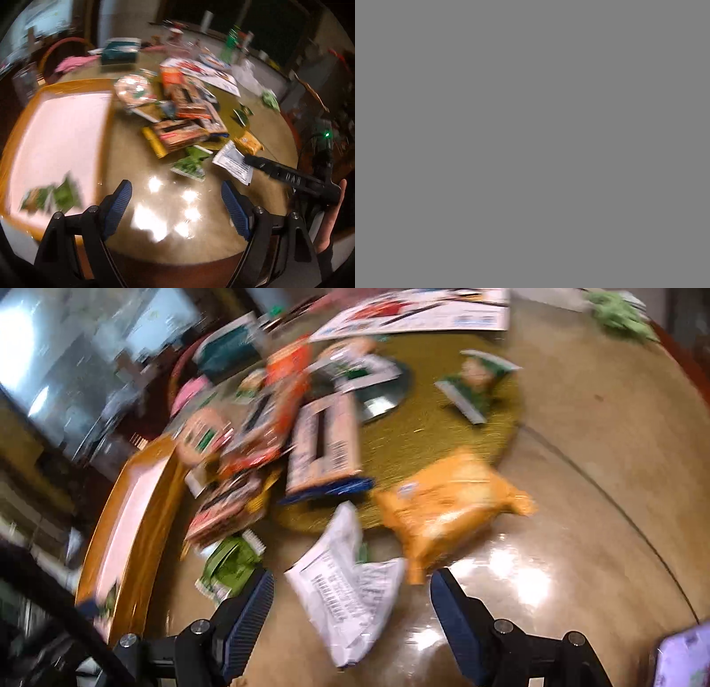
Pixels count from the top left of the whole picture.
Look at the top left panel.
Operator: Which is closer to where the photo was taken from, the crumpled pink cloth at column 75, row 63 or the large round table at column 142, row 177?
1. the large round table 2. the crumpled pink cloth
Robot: 1. the large round table
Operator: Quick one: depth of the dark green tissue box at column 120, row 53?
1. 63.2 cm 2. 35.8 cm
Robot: 2. 35.8 cm
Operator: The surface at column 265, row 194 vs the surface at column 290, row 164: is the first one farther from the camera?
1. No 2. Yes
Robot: 1. No
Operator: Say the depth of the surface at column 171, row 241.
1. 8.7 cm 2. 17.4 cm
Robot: 2. 17.4 cm
